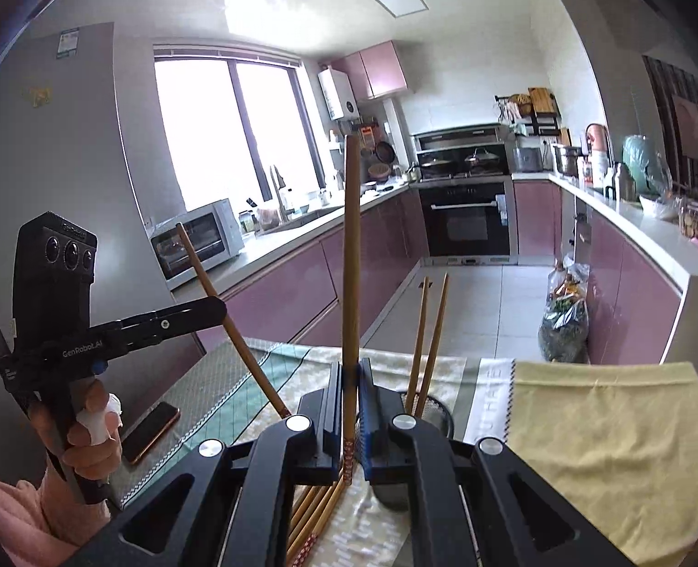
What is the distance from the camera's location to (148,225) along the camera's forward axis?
109.1cm

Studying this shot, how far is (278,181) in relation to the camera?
1.522 metres

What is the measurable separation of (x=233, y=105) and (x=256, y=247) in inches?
49.27

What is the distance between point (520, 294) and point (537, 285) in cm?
20.7

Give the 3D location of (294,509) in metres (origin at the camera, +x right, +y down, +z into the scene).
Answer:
(-0.058, 0.239, 0.224)

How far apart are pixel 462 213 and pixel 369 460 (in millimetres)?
2446

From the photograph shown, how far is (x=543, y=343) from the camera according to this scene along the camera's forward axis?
3.706 ft

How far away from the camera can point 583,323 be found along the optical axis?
0.945m

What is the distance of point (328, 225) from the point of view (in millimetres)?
1363

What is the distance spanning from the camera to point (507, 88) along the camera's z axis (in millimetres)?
1880

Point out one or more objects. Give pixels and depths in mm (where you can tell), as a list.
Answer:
- yellow cloth (597,441)
- dark mesh holder (439,412)
- patterned cloth (237,402): 420 mm
- phone (151,430): 363 mm

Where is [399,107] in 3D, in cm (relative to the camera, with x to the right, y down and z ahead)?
(51.8, -184.5, 248.4)

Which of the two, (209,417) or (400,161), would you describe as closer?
(209,417)

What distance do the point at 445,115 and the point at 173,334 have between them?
297.2 centimetres

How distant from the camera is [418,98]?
236.2 centimetres

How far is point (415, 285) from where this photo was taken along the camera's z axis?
7.560ft

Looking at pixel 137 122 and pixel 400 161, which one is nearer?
pixel 137 122
